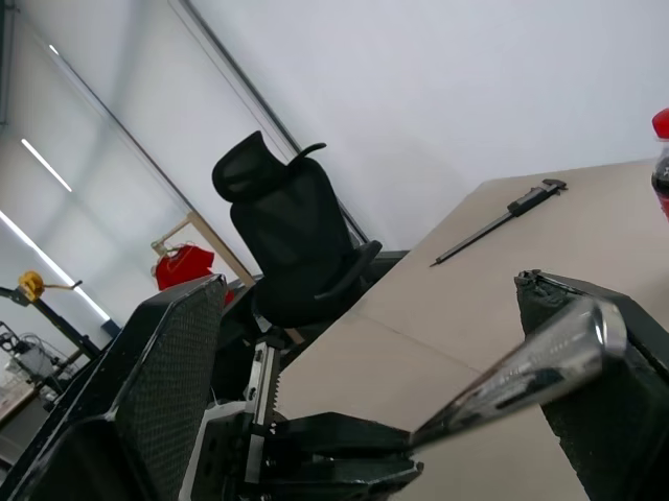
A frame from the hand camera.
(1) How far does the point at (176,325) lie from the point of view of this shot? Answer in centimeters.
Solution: roughly 7.3 centimeters
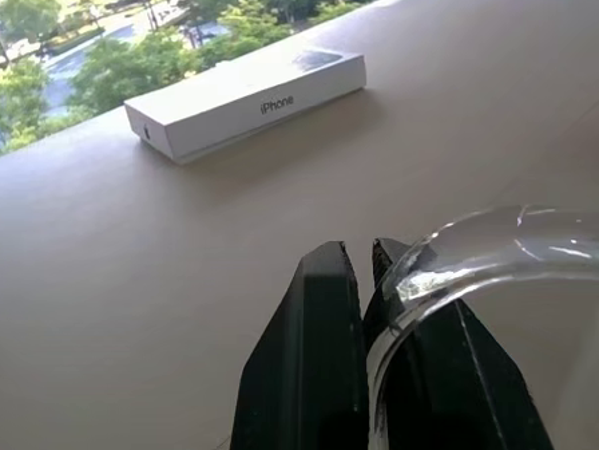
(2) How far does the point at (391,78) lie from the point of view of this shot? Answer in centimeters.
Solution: roughly 44.0 centimeters
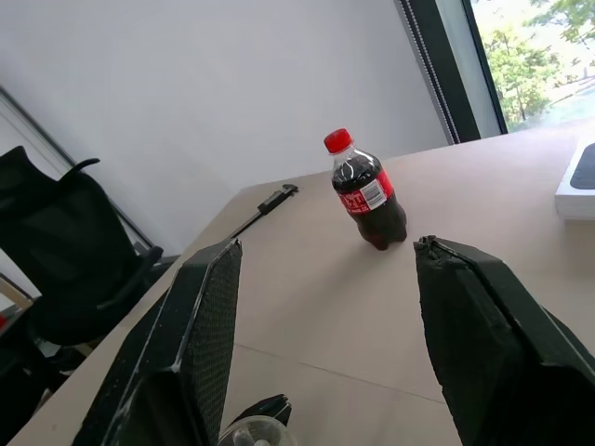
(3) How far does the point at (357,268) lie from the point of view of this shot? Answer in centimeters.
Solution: roughly 44.6 centimeters
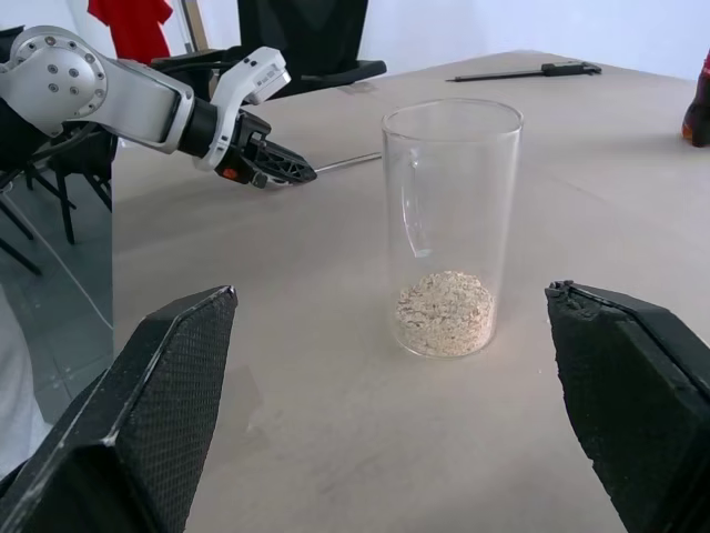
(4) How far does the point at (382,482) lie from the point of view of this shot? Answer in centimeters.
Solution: roughly 18.6 centimeters
